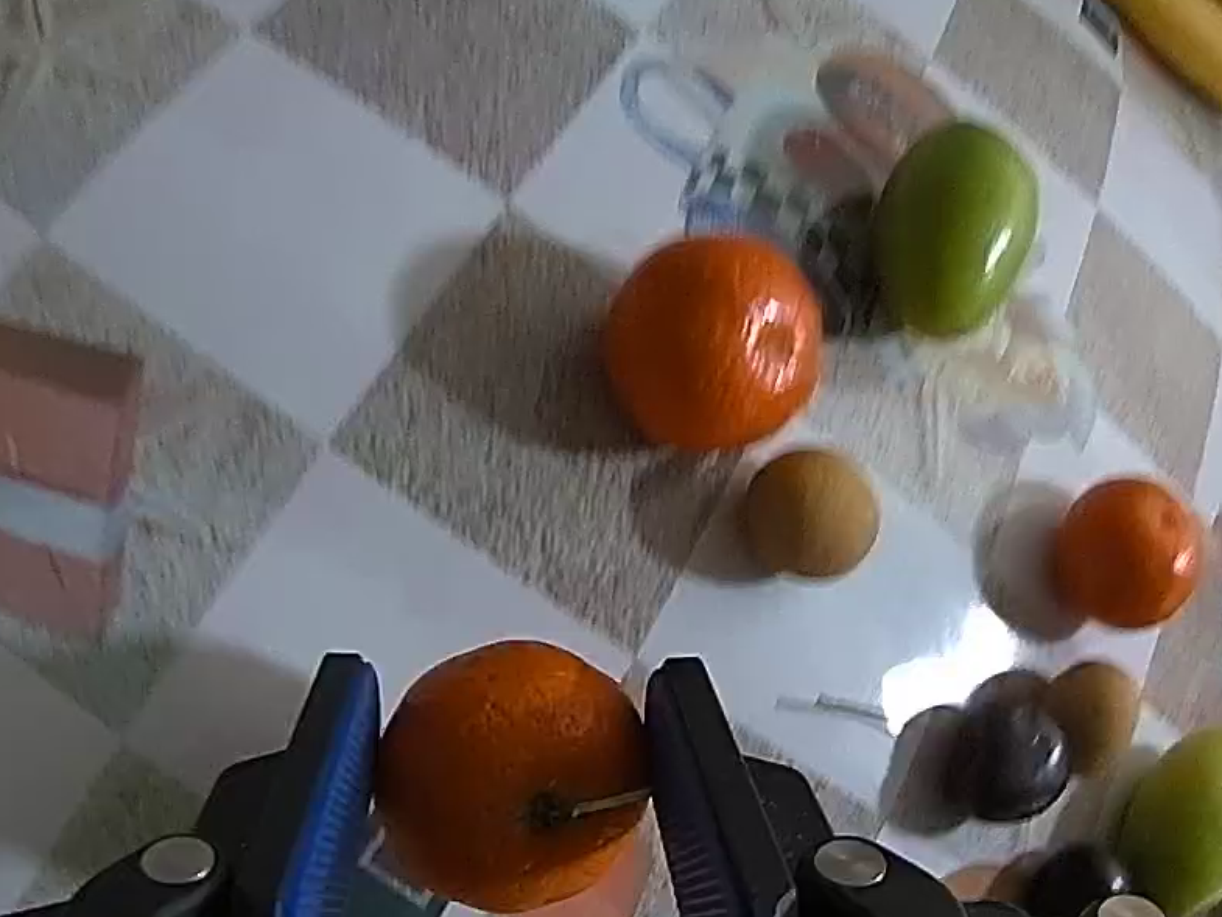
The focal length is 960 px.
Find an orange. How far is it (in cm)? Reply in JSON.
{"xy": [713, 333], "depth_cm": 15.4}
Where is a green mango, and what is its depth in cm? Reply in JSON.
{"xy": [955, 221], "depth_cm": 18.1}
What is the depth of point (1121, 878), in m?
0.165
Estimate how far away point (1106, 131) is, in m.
0.249
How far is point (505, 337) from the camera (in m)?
0.179
